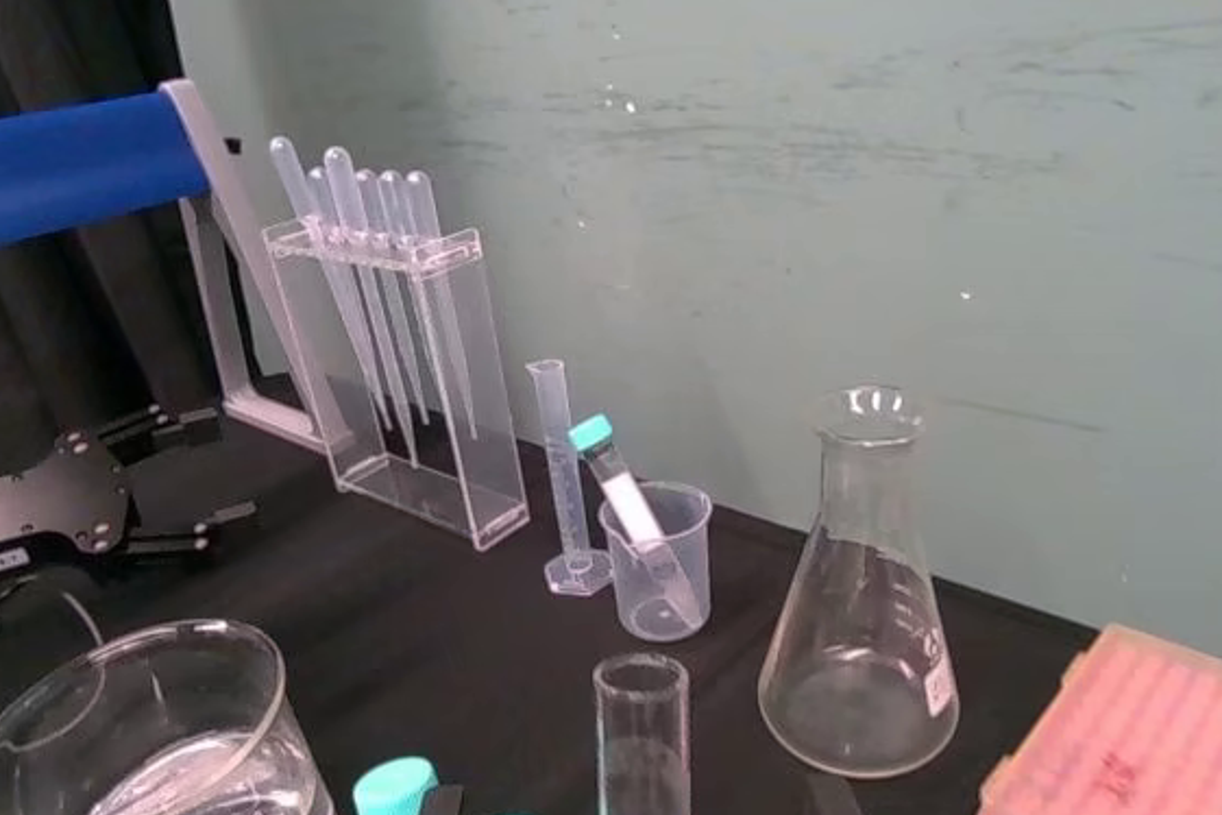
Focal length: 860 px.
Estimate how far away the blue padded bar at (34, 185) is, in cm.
50.9
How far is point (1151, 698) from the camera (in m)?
0.31
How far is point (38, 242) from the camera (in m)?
0.95
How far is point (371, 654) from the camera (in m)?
0.47
